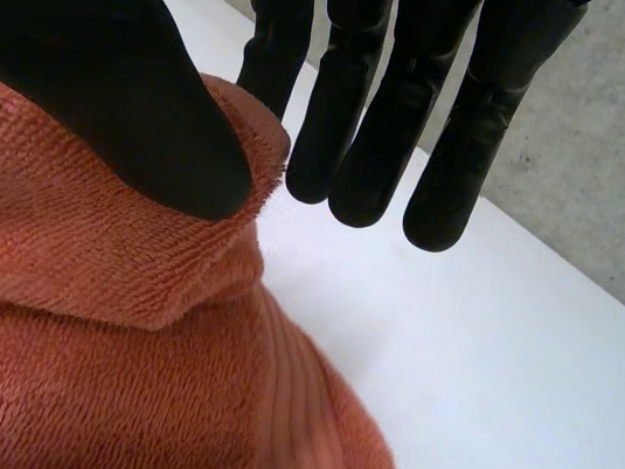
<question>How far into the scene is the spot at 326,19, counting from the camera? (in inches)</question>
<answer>About 29.8 inches</answer>
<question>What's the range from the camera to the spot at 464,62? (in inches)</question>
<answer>About 26.3 inches</answer>
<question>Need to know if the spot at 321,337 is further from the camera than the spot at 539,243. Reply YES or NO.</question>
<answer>NO</answer>
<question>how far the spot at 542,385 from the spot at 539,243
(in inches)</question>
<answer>About 10.7 inches</answer>
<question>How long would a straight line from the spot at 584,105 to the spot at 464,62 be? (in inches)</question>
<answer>About 6.6 inches</answer>
